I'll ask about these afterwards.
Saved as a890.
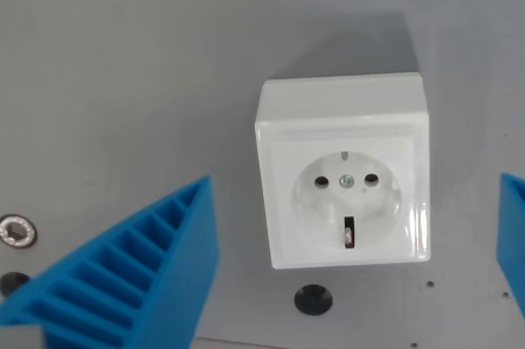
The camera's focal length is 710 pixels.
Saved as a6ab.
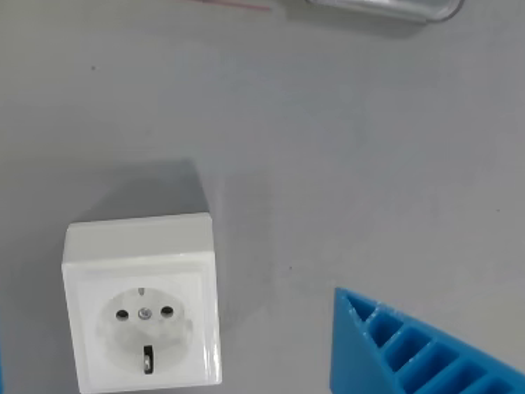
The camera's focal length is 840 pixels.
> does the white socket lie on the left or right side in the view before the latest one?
Right
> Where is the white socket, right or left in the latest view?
Left
